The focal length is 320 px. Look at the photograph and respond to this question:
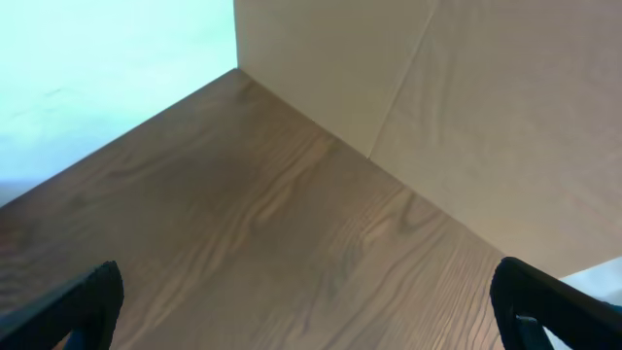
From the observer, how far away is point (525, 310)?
8.3cm

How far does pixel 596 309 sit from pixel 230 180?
23.77 inches

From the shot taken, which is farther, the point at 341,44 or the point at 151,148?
the point at 151,148

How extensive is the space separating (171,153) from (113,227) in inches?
7.11

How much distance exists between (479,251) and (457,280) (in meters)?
0.08

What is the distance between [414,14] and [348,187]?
33.6 cm

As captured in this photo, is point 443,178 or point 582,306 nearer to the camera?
point 582,306

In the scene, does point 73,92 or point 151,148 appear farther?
point 151,148

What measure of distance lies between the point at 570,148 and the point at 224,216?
54.6 centimetres

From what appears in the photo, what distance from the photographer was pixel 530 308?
3.21 inches

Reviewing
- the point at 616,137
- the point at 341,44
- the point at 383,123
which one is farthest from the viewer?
the point at 383,123

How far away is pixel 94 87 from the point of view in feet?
1.82

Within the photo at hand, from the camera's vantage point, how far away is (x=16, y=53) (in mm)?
440

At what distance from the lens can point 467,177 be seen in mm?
554

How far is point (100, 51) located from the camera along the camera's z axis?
52.5 cm

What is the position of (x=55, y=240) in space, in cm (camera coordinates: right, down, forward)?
(-42.7, 11.3, 52.8)

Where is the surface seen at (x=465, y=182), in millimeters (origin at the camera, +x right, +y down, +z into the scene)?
(282, 15, 565)

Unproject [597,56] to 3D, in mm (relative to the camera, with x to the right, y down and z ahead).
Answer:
(316, -128, 342)

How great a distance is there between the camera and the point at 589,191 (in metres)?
0.43

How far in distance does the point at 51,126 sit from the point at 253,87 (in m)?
0.41

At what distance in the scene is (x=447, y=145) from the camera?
1.775 feet

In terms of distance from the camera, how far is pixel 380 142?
0.64m

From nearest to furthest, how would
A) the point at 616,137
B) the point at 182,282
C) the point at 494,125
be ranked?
the point at 616,137
the point at 494,125
the point at 182,282
